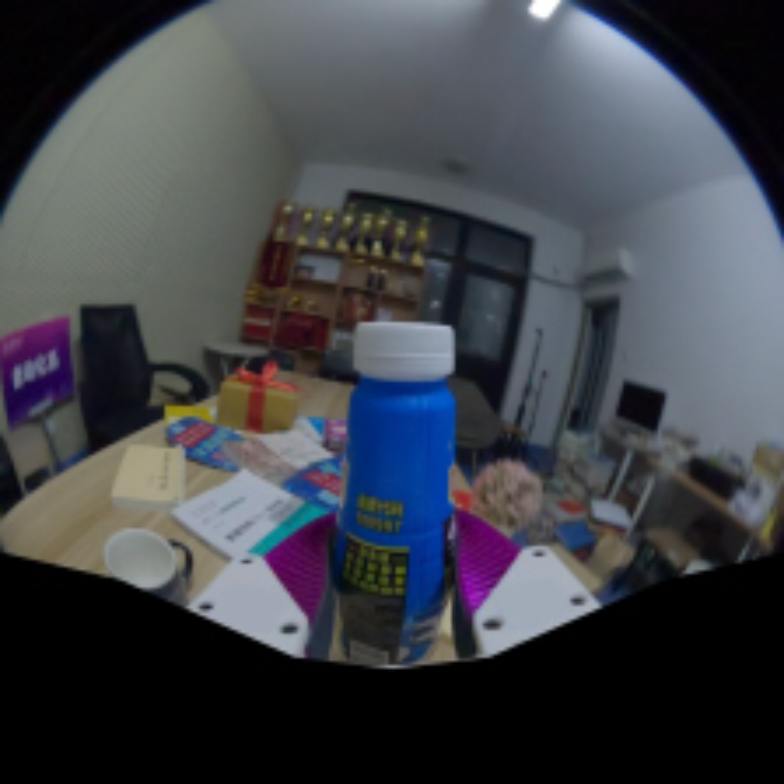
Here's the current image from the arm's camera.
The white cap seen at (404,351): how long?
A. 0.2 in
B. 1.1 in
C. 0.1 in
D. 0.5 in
B.
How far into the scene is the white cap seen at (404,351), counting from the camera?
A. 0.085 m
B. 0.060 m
A.
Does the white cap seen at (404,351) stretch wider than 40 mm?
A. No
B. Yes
A.
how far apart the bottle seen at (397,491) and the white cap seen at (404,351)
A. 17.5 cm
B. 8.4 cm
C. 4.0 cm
C.
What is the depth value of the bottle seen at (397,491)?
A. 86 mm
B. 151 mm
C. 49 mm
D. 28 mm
A.
